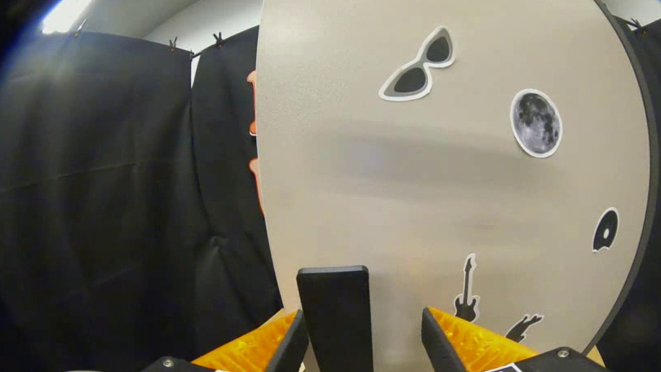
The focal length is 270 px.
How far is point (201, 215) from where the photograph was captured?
0.97 m

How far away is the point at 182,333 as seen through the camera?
79.2 cm

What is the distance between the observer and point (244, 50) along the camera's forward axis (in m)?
0.93

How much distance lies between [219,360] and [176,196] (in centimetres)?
102.2

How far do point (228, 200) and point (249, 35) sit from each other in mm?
788

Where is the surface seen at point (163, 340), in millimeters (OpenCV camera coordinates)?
(-692, 664, 721)

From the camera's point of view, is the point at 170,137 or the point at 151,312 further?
the point at 170,137

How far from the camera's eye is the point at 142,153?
839mm

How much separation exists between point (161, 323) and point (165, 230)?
16.62 inches

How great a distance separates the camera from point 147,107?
0.86 metres

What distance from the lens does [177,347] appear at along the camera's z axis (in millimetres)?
751

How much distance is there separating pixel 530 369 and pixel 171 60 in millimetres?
1431

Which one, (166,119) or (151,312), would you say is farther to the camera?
(166,119)

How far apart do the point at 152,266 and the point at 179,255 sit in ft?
0.43

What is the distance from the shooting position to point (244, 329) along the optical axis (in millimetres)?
924

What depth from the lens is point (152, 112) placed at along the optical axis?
2.897ft

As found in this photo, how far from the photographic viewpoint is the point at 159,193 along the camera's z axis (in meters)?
0.88

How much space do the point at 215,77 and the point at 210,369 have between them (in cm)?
119.1

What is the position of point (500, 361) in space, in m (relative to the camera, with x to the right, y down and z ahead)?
(0.065, 0.080, 0.067)

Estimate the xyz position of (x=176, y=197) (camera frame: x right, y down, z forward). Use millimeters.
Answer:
(-612, 38, 935)
